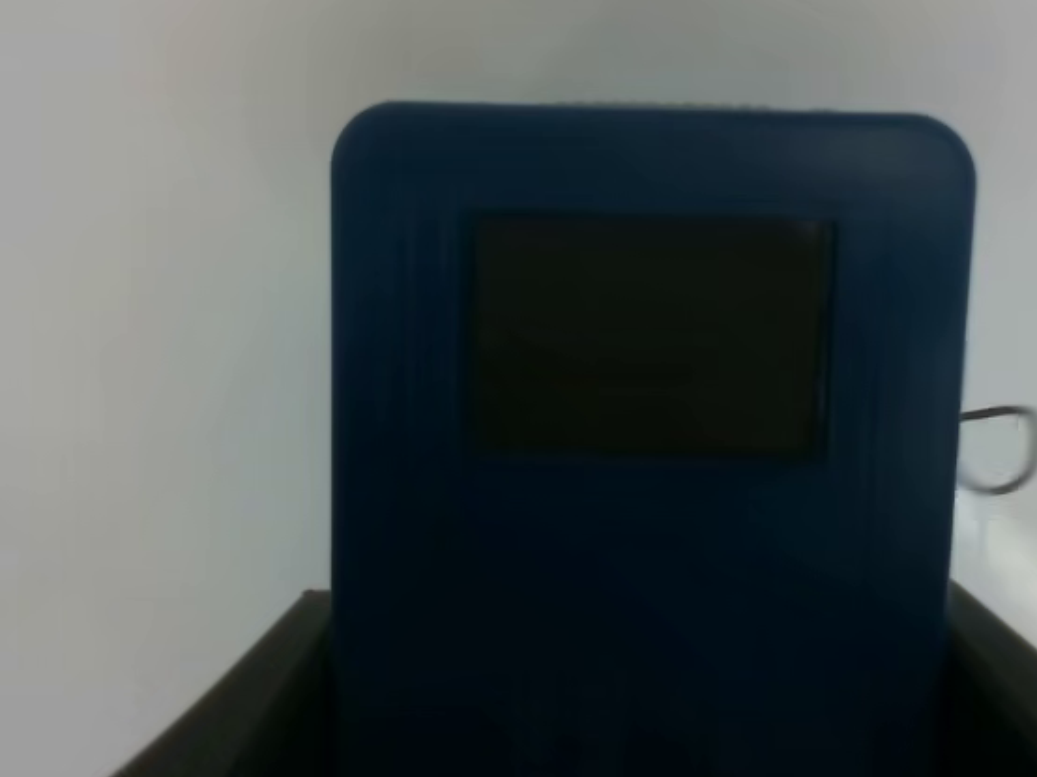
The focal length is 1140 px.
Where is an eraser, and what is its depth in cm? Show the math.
Location: (646, 459)
Edge pixels: (332, 476), (956, 478)
Span in pixels = √((956 − 332)² + (478 − 476)²) = 624 px
Actual span ≈ 5.4 cm
Depth = focal length × actual span ÷ span in pixels = 1140 × 5.4 ÷ 624 = 9.9 cm
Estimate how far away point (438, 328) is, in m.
0.096
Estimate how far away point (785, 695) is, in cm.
9.9
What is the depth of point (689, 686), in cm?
9.9
